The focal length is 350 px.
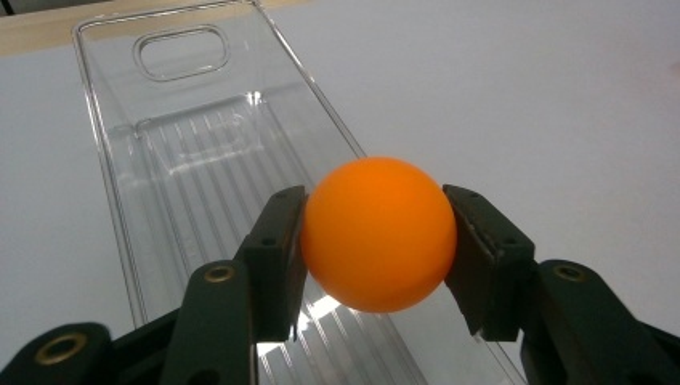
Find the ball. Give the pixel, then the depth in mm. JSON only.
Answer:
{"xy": [379, 235], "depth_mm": 67}

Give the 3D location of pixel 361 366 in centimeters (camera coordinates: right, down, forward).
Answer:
(1.1, 8.7, 17.4)

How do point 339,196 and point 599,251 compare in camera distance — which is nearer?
point 339,196

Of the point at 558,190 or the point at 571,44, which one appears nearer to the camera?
the point at 558,190

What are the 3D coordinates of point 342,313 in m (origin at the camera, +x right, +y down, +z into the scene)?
(0.001, 0.065, 0.187)

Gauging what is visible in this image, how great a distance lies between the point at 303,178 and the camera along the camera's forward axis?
23.2 centimetres

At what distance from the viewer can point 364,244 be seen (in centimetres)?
6.8

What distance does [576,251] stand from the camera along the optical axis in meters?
0.223

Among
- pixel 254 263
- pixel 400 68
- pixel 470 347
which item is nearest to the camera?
pixel 254 263

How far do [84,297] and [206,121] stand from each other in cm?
13.1

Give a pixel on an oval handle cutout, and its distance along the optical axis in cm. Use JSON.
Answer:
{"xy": [180, 52], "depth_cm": 28.3}

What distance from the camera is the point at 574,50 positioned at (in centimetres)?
35.0

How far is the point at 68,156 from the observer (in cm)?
22.3

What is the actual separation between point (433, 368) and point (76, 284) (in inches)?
7.56

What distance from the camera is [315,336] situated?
7.08 inches

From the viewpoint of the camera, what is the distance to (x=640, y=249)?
229 mm

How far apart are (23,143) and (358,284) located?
0.266m

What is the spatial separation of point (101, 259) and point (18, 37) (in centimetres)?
25.3

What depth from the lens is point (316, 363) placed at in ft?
0.568
